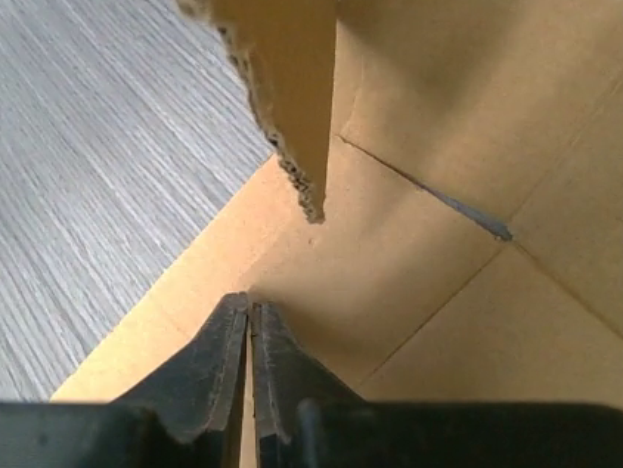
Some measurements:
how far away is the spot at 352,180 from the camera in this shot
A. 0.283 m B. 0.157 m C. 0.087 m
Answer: B
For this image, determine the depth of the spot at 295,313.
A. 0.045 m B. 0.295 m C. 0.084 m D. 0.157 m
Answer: D
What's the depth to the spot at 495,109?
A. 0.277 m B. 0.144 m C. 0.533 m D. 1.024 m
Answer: B
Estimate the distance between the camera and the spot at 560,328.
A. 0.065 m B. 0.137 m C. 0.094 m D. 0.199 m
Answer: B
